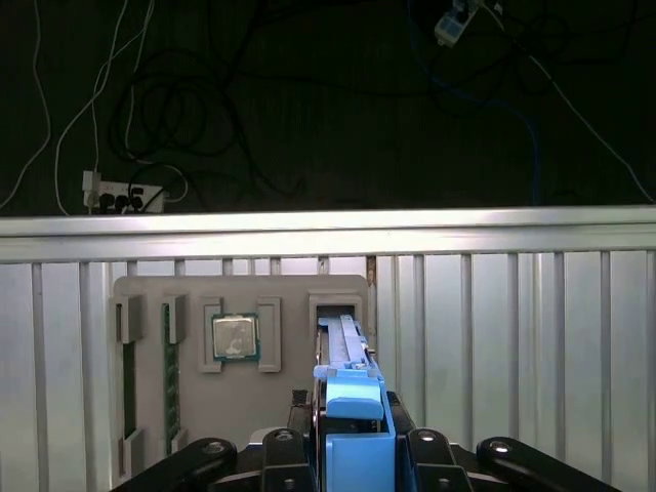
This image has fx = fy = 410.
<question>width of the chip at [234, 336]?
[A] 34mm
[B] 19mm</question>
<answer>[A] 34mm</answer>
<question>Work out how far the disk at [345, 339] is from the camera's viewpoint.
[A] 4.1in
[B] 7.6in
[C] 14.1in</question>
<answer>[B] 7.6in</answer>
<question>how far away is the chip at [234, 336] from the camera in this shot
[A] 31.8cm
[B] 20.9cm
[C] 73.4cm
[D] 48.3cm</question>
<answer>[A] 31.8cm</answer>
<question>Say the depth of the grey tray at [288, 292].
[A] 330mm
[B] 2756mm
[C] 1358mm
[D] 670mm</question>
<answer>[A] 330mm</answer>
